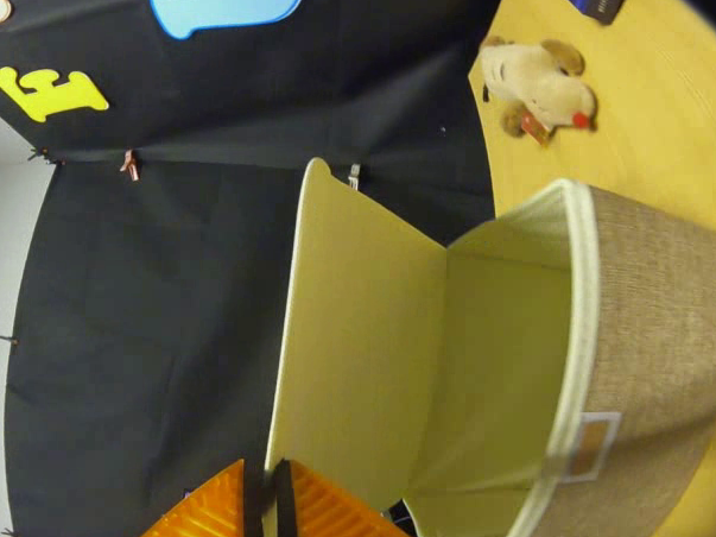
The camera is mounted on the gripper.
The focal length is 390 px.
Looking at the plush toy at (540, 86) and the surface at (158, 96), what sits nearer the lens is the plush toy at (540, 86).
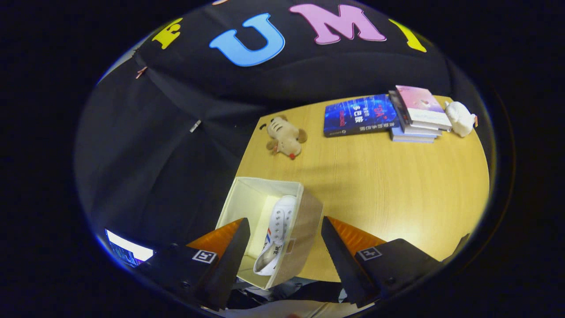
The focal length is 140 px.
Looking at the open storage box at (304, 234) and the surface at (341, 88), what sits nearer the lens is the open storage box at (304, 234).
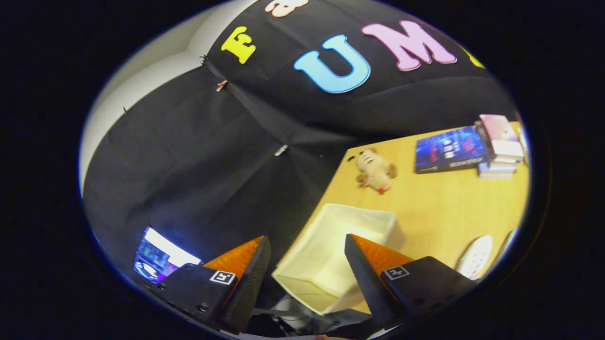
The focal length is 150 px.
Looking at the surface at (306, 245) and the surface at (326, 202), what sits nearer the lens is the surface at (306, 245).
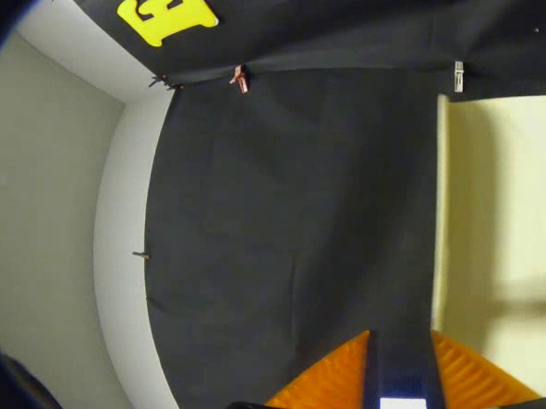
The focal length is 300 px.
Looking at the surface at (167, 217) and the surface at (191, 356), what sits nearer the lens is the surface at (191, 356).
